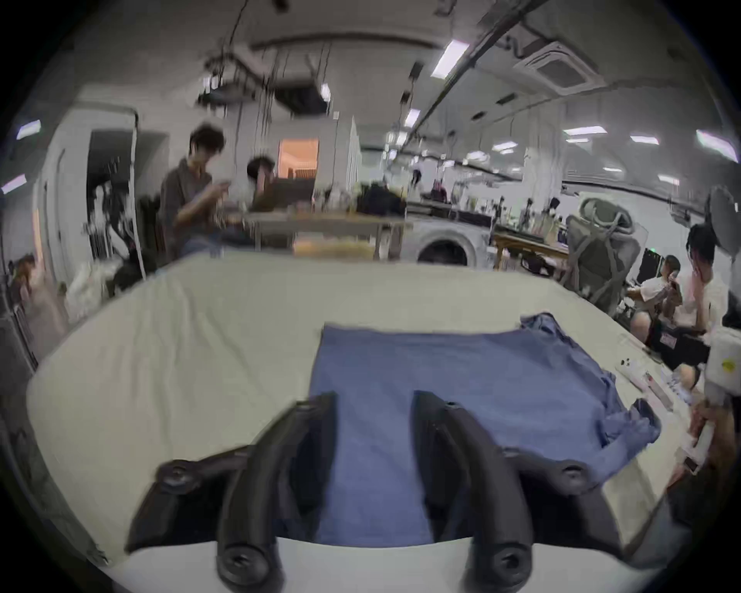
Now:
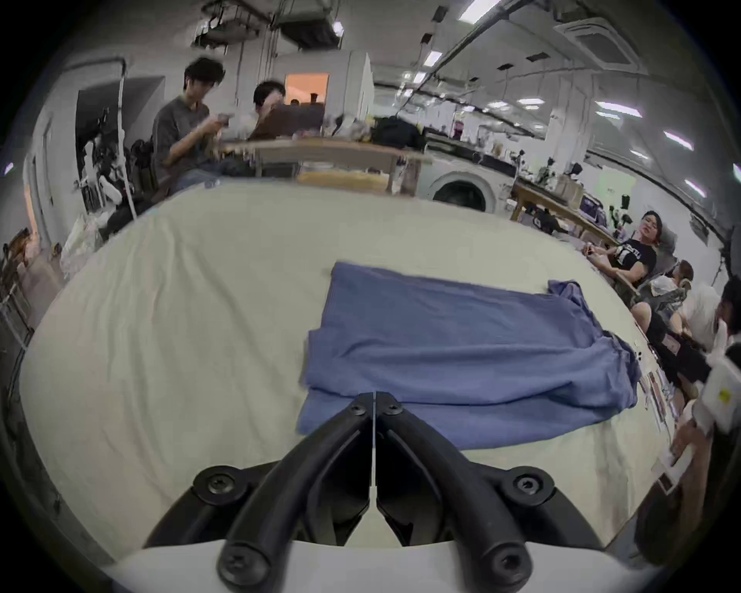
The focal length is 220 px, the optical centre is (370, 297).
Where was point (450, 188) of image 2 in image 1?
[435, 247]
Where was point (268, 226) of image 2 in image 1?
[269, 294]
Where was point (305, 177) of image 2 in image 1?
[299, 247]
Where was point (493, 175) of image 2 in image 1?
[471, 229]
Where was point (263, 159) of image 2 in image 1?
[262, 229]
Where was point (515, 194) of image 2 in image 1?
[494, 243]
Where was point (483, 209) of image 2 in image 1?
[464, 262]
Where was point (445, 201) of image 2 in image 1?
[429, 260]
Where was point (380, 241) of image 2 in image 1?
[364, 304]
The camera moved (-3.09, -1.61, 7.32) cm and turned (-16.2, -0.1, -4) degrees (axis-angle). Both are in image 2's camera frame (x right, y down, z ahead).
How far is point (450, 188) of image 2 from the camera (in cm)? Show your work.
Same point in image 1: (435, 247)
Lens distortion: too large to triangulate
Depth ≈ 109.9 cm
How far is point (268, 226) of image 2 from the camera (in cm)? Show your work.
Same point in image 1: (269, 294)
Lens distortion: too large to triangulate
Depth ≈ 43.8 cm
